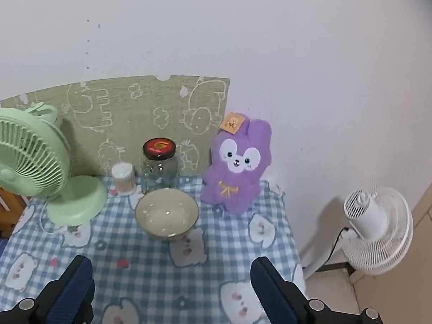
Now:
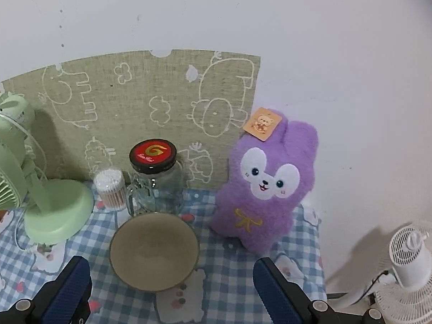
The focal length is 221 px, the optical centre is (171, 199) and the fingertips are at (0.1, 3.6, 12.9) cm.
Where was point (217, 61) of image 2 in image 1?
[201, 83]
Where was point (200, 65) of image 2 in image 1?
[190, 86]
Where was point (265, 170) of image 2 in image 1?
[236, 153]
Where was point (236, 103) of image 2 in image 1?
[213, 110]
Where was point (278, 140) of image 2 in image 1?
[244, 133]
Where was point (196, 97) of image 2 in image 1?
[187, 107]
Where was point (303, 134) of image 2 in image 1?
[260, 128]
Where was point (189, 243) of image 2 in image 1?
[190, 207]
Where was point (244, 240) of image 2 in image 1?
[227, 205]
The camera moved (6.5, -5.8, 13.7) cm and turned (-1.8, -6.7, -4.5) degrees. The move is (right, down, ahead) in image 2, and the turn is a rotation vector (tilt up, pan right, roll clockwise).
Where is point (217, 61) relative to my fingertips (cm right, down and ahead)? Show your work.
Same point in image 1: (201, 83)
Lens distortion: large, but it has little effect on this depth
Without the rotation = (201, 83) rotated by (1.8, 6.7, 4.5) degrees = (238, 75)
Parallax in x = 238 - 217 = 21 px
Pixels from centre = 238 - 171 = 67 px
Depth = (focal length × move right - pixels from centre × move ahead) / parallax = (221 × 6.5 - 67 × 13.7) / 21 = (1436.5 - 917.9) / 21 = 518.6 / 21 = 24.7 cm
Right of the camera ≈ 6.2 cm
Down from the camera ≈ -18.4 cm
Offset = (right, down, depth) - fingertips = (6.2, -18.4, 24.7) - (0.1, 3.6, 12.9) = (6.1, -22.0, 11.8) cm
Would closing now pinch that exact spot? no
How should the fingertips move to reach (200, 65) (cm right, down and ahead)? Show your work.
Same point in image 1: (190, 86)
Lens distortion: large, but it has little effect on this depth
Without the rotation = (190, 86) rotated by (1.8, 6.7, 4.5) degrees = (226, 78)
Parallax in x = 226 - 200 = 26 px
Pixels from centre = 226 - 171 = 55 px
Depth = (focal length × move right - pixels from centre × move ahead) / parallax = (221 × 6.5 - 55 × 13.7) / 26 = (1436.5 - 753.5) / 26 = 683 / 26 = 26.3 cm
Right of the camera ≈ 4.1 cm
Down from the camera ≈ -18.4 cm
Offset = (right, down, depth) - fingertips = (4.1, -18.4, 26.3) - (0.1, 3.6, 12.9) = (4.0, -22.0, 13.4) cm
Would closing now pinch that exact spot? no
